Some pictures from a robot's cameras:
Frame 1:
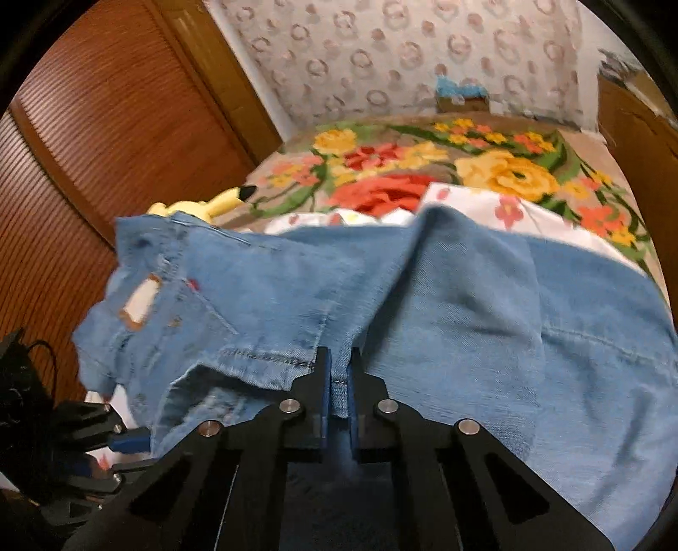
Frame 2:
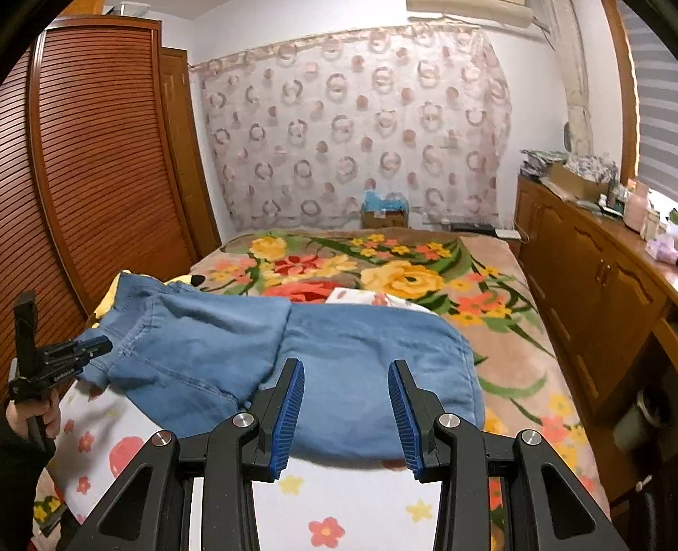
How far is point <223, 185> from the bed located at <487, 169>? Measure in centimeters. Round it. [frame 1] The distance separating point <223, 185> and the bed located at <487, 169> is roughly 94 cm.
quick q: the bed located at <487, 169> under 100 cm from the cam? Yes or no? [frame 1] yes
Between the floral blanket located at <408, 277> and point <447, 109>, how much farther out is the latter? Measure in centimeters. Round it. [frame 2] Point <447, 109> sits deeper in the scene than the floral blanket located at <408, 277>, by 61 cm.
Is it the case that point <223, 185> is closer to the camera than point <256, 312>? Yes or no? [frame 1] no
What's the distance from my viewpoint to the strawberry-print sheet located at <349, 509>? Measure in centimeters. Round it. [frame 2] The strawberry-print sheet located at <349, 509> has a depth from the camera of 19 cm.
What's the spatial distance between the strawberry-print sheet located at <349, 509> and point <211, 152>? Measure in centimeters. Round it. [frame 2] Going straight from the strawberry-print sheet located at <349, 509> to point <211, 152> covers 247 cm.
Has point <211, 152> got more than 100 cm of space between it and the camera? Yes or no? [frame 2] yes
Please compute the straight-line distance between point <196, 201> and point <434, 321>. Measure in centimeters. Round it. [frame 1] Point <434, 321> lies at a distance from point <196, 201> of about 97 cm.
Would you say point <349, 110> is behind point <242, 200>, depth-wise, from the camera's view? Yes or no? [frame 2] no
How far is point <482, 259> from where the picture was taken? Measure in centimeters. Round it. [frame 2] Point <482, 259> sits 106 cm from the camera.
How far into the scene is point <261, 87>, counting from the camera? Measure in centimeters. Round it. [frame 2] The distance between the camera and point <261, 87> comes out to 174 cm.
